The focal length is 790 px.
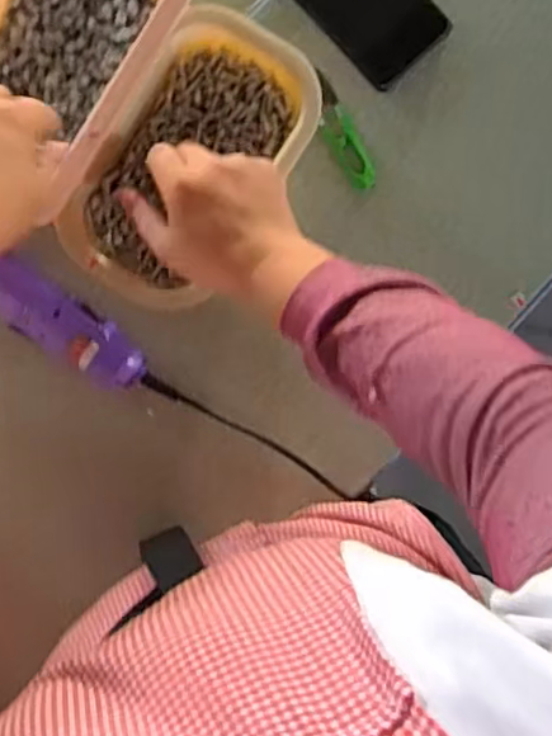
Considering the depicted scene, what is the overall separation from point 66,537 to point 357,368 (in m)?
0.33

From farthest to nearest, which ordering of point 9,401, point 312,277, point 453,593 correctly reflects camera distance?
1. point 9,401
2. point 312,277
3. point 453,593

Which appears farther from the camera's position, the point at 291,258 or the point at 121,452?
the point at 121,452

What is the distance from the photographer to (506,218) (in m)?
0.62

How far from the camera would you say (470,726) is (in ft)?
0.83

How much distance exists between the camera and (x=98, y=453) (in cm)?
65.2

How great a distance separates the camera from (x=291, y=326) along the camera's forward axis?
1.610ft

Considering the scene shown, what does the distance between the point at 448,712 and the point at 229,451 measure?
0.39 m

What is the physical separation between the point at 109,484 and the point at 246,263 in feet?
0.83

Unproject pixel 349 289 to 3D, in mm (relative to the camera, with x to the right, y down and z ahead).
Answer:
(44, -46, 466)

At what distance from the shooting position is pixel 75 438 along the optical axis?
65.1cm

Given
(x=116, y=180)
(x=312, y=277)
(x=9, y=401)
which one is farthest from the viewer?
(x=9, y=401)

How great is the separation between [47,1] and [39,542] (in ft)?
1.39

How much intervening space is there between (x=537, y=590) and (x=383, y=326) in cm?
18.4

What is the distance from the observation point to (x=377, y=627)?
0.30 m

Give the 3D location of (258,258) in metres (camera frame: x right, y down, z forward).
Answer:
(-0.012, -0.071, 0.506)

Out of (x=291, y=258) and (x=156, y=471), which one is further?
(x=156, y=471)

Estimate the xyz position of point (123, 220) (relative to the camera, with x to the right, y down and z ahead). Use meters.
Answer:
(-0.113, -0.110, 0.577)

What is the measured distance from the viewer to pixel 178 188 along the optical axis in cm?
50.3

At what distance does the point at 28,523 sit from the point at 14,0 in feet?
1.34

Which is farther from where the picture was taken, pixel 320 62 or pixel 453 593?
pixel 320 62

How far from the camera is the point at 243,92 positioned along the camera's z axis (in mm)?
578

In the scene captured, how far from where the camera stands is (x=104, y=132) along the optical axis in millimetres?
532
